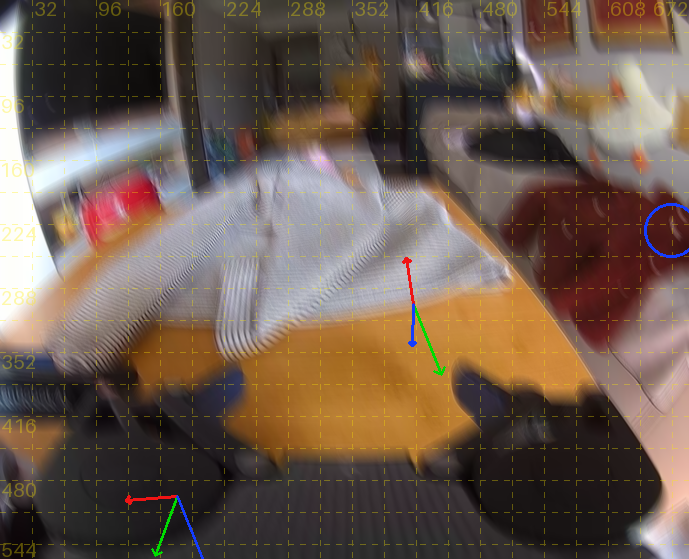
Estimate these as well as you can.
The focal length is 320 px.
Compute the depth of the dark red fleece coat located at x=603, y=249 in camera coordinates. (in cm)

45.9cm

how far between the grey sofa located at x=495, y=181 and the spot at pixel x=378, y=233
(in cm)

103.5cm

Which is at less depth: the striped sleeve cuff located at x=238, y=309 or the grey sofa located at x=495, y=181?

the striped sleeve cuff

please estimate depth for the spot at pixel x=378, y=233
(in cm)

29.4cm

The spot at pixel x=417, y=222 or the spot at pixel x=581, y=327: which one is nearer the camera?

the spot at pixel x=417, y=222

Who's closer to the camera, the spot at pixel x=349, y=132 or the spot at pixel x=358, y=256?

the spot at pixel x=358, y=256

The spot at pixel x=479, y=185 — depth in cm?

121.8cm

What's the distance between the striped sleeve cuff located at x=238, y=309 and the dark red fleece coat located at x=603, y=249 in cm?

61.0cm

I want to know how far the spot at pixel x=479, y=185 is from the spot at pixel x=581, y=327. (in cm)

87.8cm

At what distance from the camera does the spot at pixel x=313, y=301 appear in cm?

22.7cm

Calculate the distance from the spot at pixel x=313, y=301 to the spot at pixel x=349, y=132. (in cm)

236.1cm

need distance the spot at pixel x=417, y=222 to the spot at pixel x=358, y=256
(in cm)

9.9cm

